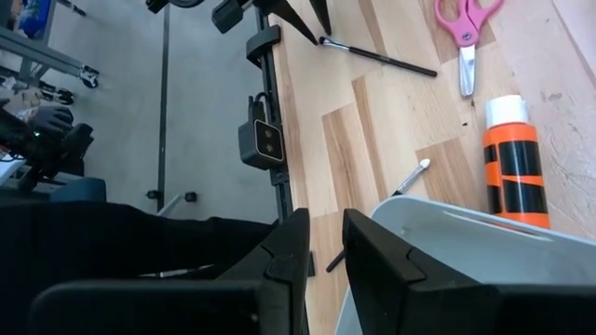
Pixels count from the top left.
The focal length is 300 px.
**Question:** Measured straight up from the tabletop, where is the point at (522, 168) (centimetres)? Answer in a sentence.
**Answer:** The point at (522, 168) is 3.2 cm above the tabletop.

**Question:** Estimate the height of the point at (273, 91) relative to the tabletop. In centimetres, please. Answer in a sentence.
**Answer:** Measured up from the tabletop, the point at (273, 91) is at 0.0 cm.

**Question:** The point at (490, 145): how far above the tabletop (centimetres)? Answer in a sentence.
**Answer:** Relative to the tabletop, the height of the point at (490, 145) is 2.8 cm.

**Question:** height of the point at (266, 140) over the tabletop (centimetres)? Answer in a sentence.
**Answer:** Measured up from the tabletop, the point at (266, 140) is at 3.7 cm.

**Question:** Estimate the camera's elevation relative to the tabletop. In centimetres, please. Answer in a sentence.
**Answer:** The lens's height over the tabletop is 28.2 cm.

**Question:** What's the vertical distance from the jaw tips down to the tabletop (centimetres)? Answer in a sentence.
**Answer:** The tool tip's height over the tabletop is 18.4 cm.

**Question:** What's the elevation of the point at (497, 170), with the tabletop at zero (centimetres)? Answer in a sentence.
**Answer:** Relative to the tabletop, the height of the point at (497, 170) is 3.1 cm.

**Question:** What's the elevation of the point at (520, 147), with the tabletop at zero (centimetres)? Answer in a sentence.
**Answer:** Relative to the tabletop, the height of the point at (520, 147) is 3.2 cm.

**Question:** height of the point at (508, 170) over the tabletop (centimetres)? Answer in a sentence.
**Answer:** Measured up from the tabletop, the point at (508, 170) is at 3.3 cm.

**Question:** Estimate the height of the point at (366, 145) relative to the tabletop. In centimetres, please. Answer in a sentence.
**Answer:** The point at (366, 145) is 0.0 cm above the tabletop.

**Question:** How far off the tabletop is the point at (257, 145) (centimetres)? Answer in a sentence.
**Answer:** The point at (257, 145) is 5.1 cm above the tabletop.

